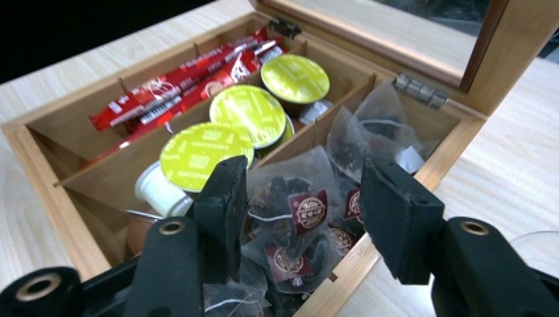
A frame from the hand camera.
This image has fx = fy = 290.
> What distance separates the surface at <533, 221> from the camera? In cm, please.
22.1 cm
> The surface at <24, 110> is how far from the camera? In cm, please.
31.3 cm
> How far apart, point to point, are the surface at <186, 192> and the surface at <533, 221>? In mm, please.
258 mm
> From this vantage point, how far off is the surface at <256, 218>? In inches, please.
5.8 in
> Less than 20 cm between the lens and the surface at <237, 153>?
yes
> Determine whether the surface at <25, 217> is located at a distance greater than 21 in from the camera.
no
